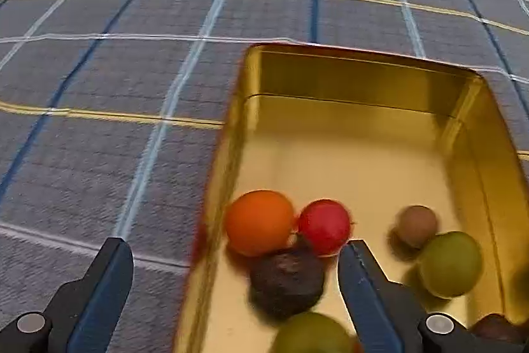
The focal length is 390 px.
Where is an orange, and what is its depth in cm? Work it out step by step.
Position in the image: (258, 218)
Edges: (225, 230), (294, 214)
Span in the image = sqrt((294 - 225)^2 + (230 - 214)^2) = 71 px
Physical span: about 3.6 cm
Depth = focal length * physical span / span in the image = 390 * 3.6 / 71 = 19.8 cm
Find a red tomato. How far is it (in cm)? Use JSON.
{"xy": [325, 222], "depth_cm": 19.3}
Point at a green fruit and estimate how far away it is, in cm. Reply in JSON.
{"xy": [311, 348], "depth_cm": 14.5}
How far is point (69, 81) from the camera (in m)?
0.320
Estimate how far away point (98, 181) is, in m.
0.248
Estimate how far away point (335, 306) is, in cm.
18.7
